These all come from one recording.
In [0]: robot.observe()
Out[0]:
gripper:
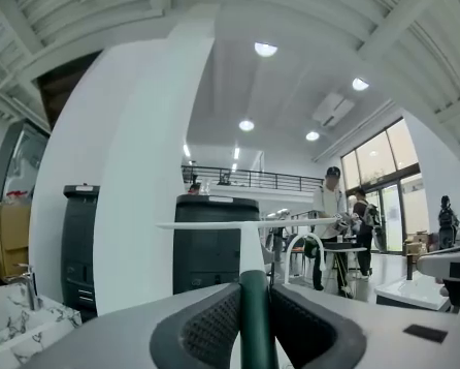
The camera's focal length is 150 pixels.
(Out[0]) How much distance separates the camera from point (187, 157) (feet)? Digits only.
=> 21.1
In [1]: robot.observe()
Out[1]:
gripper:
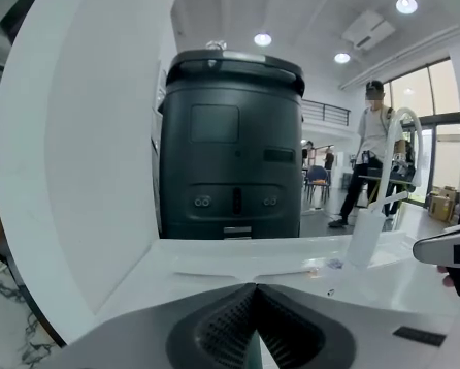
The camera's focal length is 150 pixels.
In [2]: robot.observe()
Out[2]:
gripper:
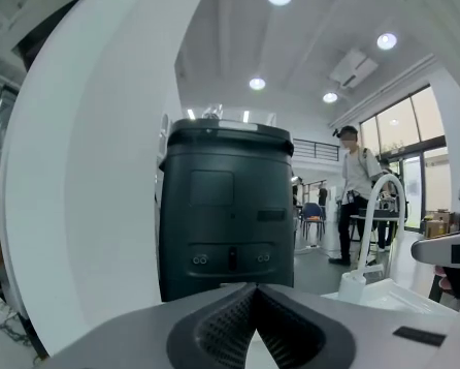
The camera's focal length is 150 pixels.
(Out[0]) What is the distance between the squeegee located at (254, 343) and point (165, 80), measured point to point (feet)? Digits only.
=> 2.7
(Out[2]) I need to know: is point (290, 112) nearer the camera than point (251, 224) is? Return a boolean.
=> False
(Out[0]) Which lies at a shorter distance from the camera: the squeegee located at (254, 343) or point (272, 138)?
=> squeegee located at (254, 343)
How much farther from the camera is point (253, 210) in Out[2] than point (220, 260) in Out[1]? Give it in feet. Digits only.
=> 0.9
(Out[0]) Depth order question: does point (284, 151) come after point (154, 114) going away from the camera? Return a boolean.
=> True
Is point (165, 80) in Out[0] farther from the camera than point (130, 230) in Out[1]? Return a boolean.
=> True
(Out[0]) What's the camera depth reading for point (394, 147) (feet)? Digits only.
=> 11.0
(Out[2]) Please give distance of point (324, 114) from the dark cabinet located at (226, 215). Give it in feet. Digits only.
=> 22.9
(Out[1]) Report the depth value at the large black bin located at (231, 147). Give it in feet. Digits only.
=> 1.6
